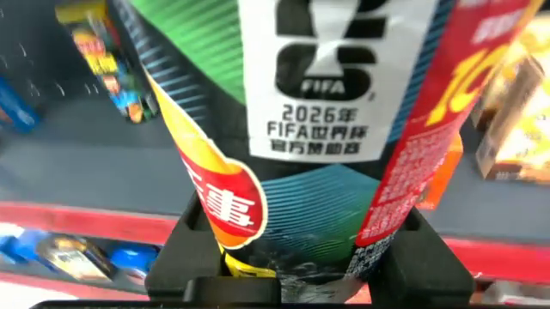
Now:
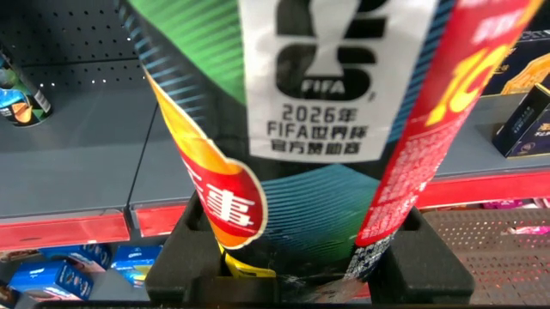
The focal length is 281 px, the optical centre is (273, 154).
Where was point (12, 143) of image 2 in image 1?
[125, 140]
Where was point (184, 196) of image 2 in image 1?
hidden
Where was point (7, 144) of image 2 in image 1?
[121, 140]
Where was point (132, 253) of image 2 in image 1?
hidden
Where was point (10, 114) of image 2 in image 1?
[127, 114]
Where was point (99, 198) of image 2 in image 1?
[185, 204]
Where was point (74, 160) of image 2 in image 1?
[170, 161]
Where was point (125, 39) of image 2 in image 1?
hidden
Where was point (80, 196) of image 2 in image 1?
[170, 199]
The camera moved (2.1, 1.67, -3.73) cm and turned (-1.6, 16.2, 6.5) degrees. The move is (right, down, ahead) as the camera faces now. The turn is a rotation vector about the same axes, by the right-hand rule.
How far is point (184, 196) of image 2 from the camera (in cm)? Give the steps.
Match in image 1: hidden, so can't triangulate
Estimated depth ≈ 35.0 cm
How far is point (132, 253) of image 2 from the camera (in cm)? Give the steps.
Match in image 1: hidden, so can't triangulate
Estimated depth ≈ 61.6 cm
